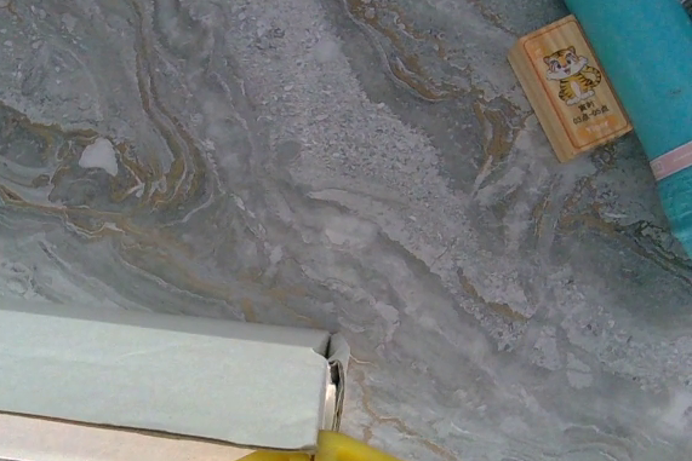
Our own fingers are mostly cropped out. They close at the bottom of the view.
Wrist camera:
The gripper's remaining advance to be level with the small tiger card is 0.159 metres.
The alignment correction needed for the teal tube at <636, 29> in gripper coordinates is 0.138 metres to the right and 0.084 metres up.
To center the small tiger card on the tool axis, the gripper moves 0.117 metres to the right and 0.061 metres up.
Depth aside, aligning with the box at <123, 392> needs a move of 0.036 metres to the left and 0.013 metres up.
